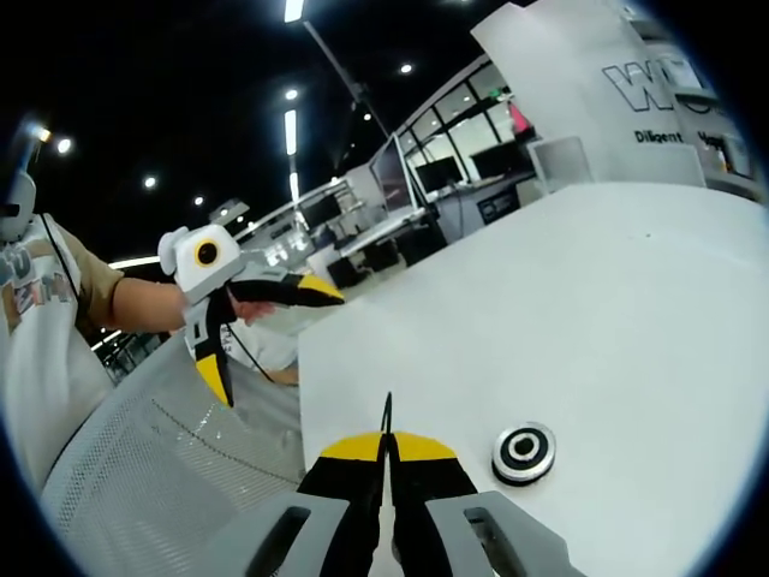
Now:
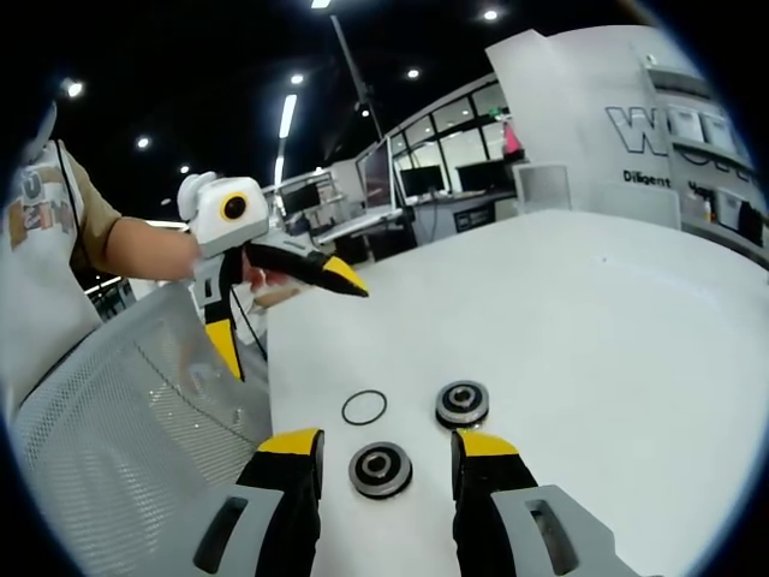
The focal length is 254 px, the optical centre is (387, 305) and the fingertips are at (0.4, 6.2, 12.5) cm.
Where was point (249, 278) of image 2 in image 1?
[241, 313]
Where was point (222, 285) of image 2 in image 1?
[210, 325]
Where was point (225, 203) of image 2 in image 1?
[197, 252]
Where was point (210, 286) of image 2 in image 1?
[199, 328]
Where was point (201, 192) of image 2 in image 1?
[176, 247]
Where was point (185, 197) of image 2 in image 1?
[164, 254]
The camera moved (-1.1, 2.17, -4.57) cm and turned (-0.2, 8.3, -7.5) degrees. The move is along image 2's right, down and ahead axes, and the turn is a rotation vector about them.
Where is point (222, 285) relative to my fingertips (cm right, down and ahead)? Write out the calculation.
Match in image 1: (210, 325)
Lens distortion: significant, but it mostly cancels in the depth
With the camera's turn undone = (210, 325) rotated by (0.2, -8.3, 7.5) degrees = (148, 298)
Parallax in x = 148 − 222 = -74 px
Pixels from centre = 148 − 387 = -239 px
Depth = (focal length × move right − pixels from centre × move ahead) ÷ parallax = (254 × (-1.1) − (-239) × (-4.57)) ÷ (-74) = (-279.4 − 1092.23) ÷ (-74) = -1371.63 ÷ (-74) = 18.5 cm
Right of the camera ≈ -14.1 cm
Down from the camera ≈ -1.7 cm
From the fingertips = (right, down, depth) − fingertips = (-14.1, -1.7, 18.5) − (0.4, 6.2, 12.5) = (-14.5, -7.9, 6.0) cm
Would closing now pinch that exact spot? no
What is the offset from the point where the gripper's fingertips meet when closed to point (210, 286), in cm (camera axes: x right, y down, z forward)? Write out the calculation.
Match in image 1: (199, 328)
Lens distortion: too large to triangulate
Depth by eye ≈ 17.9 cm
Right of the camera ≈ -15.1 cm
Down from the camera ≈ -1.6 cm
From the fingertips = (right, down, depth) − fingertips = (-15.1, -1.6, 17.9) − (0.4, 6.2, 12.5) = (-15.5, -7.8, 5.4) cm
Would closing now pinch that exact spot? no
